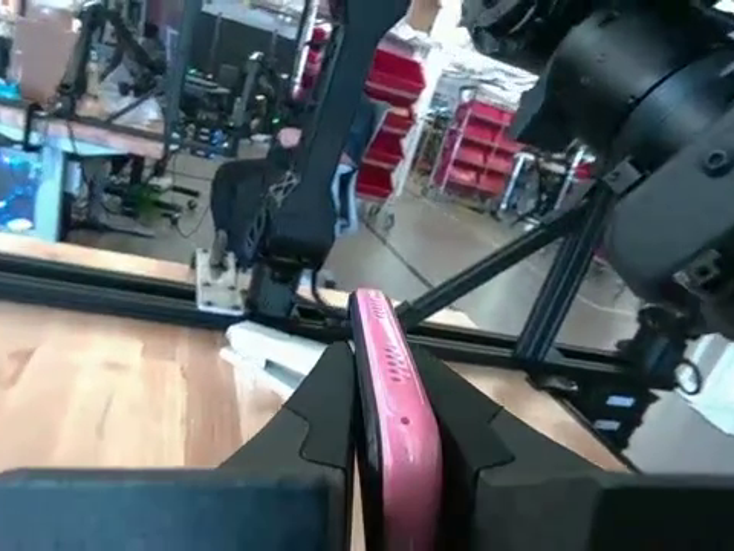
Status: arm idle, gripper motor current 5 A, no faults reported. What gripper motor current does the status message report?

The gripper motor current is 5 A.

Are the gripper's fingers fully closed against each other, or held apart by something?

They are partly open, held apart by the object gripped between them.

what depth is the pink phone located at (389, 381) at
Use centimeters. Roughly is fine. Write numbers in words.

Eight centimetres

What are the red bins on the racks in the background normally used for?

Storing small parts or supplies

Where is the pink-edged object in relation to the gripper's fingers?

The pink-edged object is between the gripper's two fingers.

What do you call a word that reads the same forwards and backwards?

A palindrome

